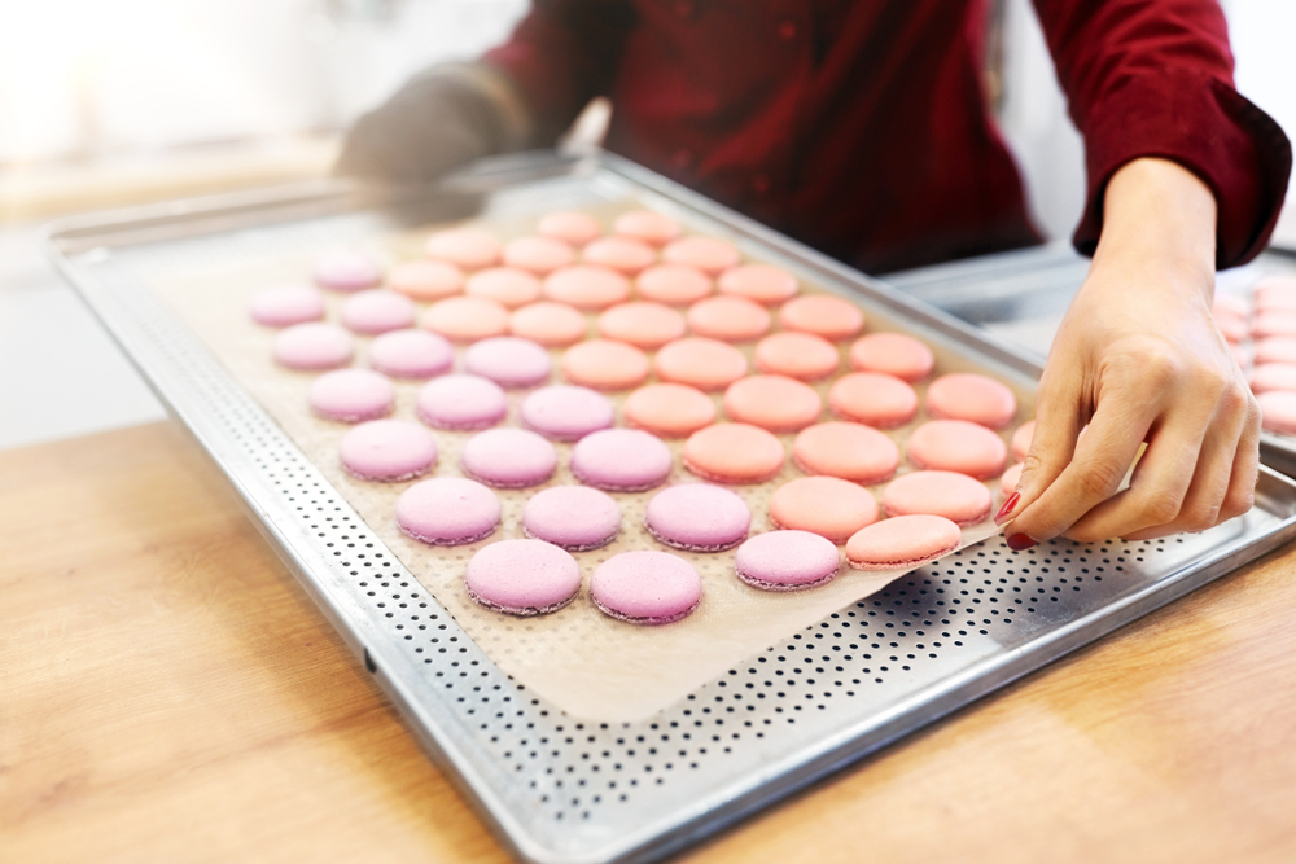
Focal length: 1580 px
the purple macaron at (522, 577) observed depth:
60 cm.
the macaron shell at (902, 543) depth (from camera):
61 cm.
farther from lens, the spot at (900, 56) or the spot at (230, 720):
The spot at (900, 56).
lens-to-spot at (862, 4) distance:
88 cm.
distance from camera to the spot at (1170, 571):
60 cm.
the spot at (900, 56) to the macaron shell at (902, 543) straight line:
40 cm.
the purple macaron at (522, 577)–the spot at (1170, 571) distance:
25 cm.
